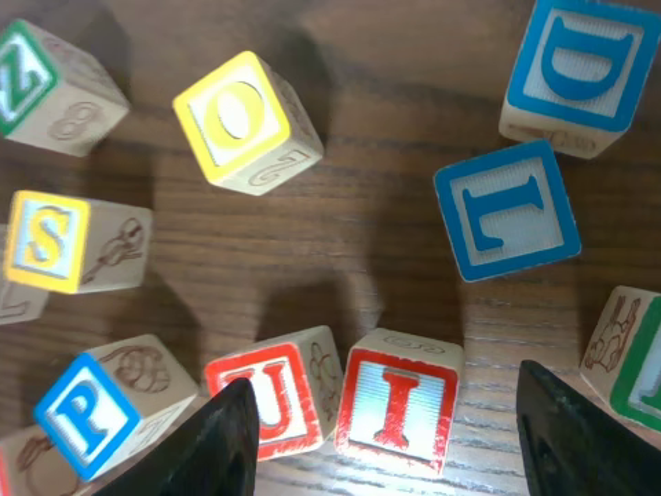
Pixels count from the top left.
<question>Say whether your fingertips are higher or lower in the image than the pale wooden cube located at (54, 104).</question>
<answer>Lower</answer>
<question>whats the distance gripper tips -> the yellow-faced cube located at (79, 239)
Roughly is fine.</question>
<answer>About 11 centimetres</answer>
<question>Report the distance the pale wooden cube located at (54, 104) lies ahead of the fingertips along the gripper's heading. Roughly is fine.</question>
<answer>About 8 centimetres</answer>
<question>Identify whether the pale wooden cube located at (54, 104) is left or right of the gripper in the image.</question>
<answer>Left</answer>
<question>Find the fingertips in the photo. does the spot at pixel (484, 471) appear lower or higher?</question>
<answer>Lower</answer>
